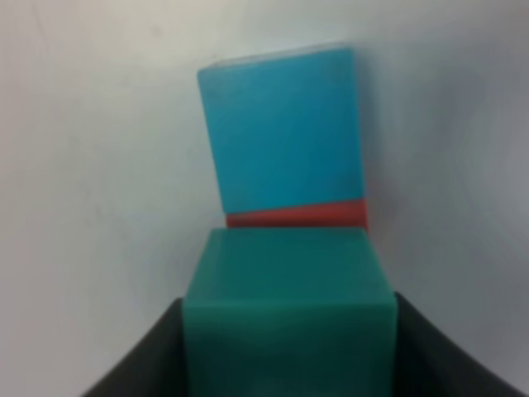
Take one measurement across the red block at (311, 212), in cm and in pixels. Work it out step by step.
Real size: about 3.6 cm
Opposite edges: (246, 211), (366, 214)
Size in pixels = sqrt((366 - 246)^2 + (214 - 211)^2) = 120 px
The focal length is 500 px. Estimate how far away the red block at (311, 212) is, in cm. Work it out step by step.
Depth = focal length * real size / size in pixels = 500 * 3.6 / 120 = 15.0 cm
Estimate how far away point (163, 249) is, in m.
0.177
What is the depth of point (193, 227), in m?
0.175
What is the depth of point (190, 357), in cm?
11.6
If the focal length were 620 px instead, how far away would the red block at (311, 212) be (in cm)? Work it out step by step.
Depth = focal length * real size / size in pixels = 620 * 3.6 / 120 = 18.6 cm
